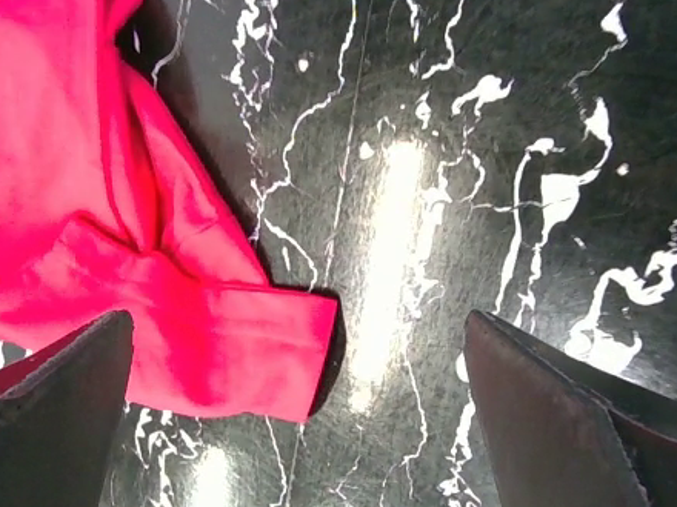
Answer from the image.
The spot at (371, 59) lies at roughly 0.251 m from the camera.
The spot at (536, 129) lies at roughly 0.227 m from the camera.
The spot at (291, 160) lies at roughly 0.276 m from the camera.
The spot at (297, 394) lies at roughly 0.286 m from the camera.
The spot at (210, 294) lies at roughly 0.293 m from the camera.
The spot at (203, 344) lies at roughly 0.297 m from the camera.
